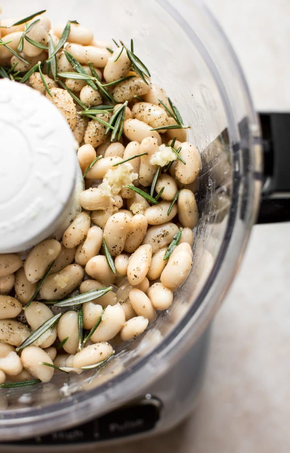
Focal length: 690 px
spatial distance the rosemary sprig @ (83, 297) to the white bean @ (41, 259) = 2.1 cm
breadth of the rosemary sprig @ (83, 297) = 0.3 cm
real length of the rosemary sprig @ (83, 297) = 2.2 cm
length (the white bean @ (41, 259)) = 1.7 cm
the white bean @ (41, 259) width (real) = 0.8 cm
